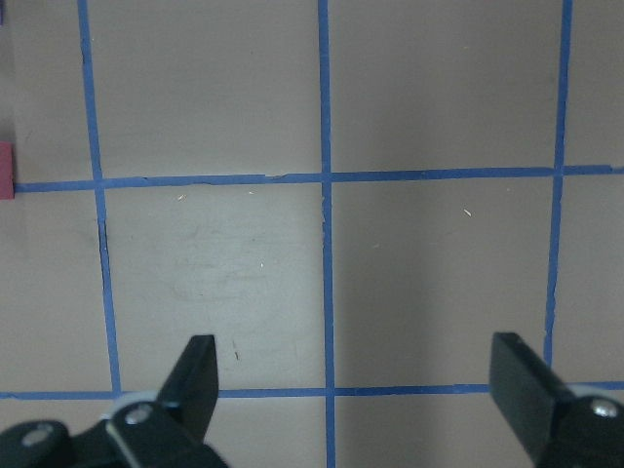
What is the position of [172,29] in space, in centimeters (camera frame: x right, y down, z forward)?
(-14.7, -21.2, 46.5)

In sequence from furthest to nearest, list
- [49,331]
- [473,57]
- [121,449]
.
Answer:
[49,331], [473,57], [121,449]

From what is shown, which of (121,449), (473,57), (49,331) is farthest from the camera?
(49,331)

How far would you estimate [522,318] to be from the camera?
487mm

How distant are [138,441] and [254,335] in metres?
0.415

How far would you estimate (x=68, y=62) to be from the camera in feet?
1.540

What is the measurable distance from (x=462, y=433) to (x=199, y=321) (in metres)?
0.315

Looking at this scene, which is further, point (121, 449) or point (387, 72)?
point (387, 72)

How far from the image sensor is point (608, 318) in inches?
19.15

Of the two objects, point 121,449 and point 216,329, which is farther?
point 216,329

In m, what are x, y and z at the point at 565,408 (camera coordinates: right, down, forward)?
(0.056, 0.038, 0.100)

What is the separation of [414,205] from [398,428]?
0.247 meters

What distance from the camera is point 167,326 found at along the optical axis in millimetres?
494

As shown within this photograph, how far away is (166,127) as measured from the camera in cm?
47.4

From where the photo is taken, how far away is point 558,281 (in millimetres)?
484

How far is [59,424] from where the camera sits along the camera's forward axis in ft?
0.301

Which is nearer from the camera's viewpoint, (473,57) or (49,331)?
(473,57)

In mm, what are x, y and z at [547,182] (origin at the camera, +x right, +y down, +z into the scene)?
(245, -56, 476)

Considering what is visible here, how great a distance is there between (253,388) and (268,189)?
219 mm

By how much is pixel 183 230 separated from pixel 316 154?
16.3cm

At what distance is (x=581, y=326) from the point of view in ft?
1.599

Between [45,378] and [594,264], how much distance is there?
0.612 metres

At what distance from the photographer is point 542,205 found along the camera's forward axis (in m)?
0.478
